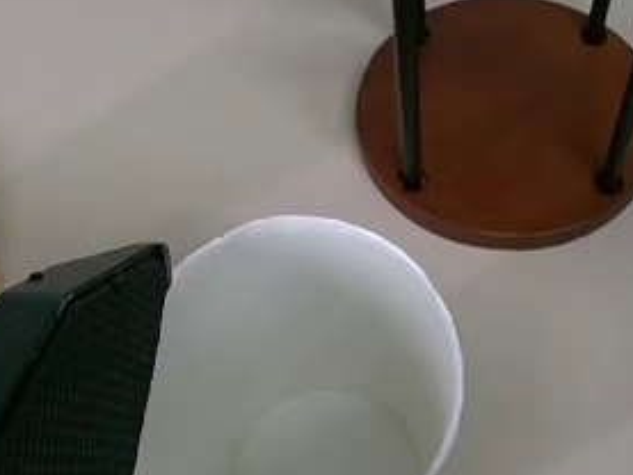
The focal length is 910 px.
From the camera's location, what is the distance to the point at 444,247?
300mm

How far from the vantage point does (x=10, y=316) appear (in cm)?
7.8

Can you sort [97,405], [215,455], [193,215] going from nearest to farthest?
[97,405], [215,455], [193,215]

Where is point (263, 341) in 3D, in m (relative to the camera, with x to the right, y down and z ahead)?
(-0.013, 0.027, 0.234)

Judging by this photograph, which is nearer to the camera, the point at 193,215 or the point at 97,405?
the point at 97,405

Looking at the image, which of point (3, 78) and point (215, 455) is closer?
point (215, 455)

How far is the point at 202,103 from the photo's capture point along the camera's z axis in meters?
0.339

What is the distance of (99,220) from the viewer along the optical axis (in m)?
0.320

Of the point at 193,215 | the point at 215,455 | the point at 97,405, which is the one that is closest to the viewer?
the point at 97,405

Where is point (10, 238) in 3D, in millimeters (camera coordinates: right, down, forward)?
(-106, 0, 320)

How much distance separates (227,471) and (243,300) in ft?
0.215

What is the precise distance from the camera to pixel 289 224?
20.3 cm

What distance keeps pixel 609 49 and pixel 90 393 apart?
0.285 m

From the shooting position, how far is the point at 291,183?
318 mm

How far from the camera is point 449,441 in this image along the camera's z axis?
0.175 metres

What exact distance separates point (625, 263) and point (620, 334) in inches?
0.99

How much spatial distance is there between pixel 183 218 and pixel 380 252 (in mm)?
132

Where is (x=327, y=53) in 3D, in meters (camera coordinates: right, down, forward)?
(0.005, -0.071, 0.344)

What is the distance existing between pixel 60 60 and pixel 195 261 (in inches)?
7.38

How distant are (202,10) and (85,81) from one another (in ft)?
0.178

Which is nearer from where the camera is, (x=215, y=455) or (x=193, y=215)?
(x=215, y=455)

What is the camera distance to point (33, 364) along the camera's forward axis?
0.071 m

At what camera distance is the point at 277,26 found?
35.4 centimetres
